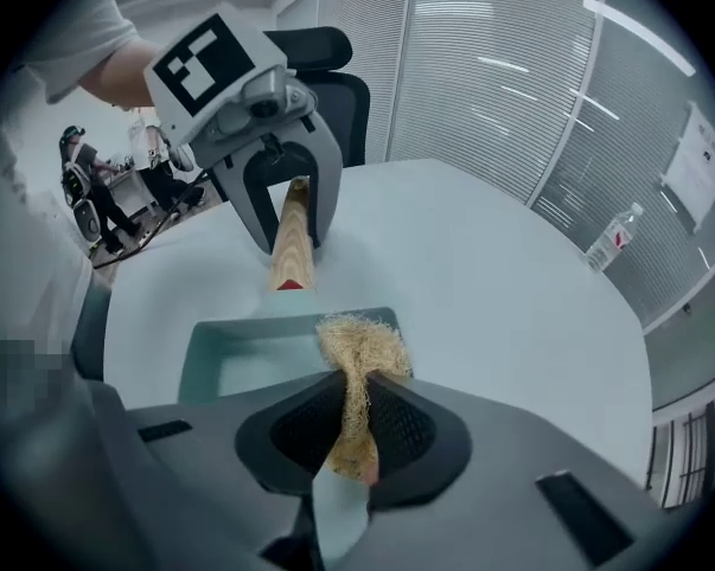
i need the depth for the pan @ (259, 344)
(Unit: centimeters)
Somewhere near 14.0 centimetres.
Farther one, the spot at (371, 338) or the spot at (455, 281)?
It's the spot at (455, 281).
Which is the far one, the spot at (242, 383) or the spot at (406, 292)?
The spot at (406, 292), I'd say.
Is the spot at (348, 178) in front of the scrubber @ (357, 344), as seen from the camera?
Nope
Give me the depth of the spot at (421, 301). (Unit: centimeters)
Roughly 17.8 centimetres.
Where along the depth axis is the spot at (283, 283), counting from the camera? (Unit: centimeters)
Close to 13.3 centimetres.
How far apart, point to point, are the scrubber @ (357, 344) and the pan @ (259, 344)? (Unit: centimeters)
9.0 centimetres
How much is the distance from the spot at (421, 301) to the spot at (242, 383)? (Unit: centimeters)
Best guess: 18.0 centimetres.
